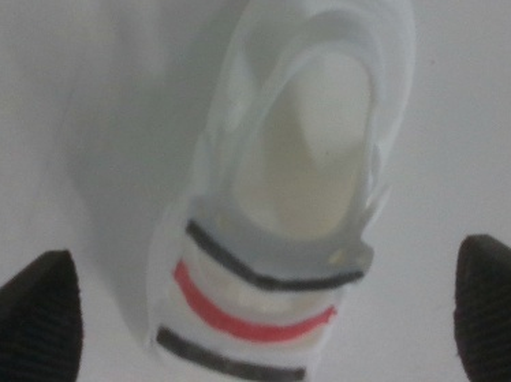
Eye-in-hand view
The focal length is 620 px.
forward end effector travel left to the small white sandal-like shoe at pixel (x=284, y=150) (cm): 7
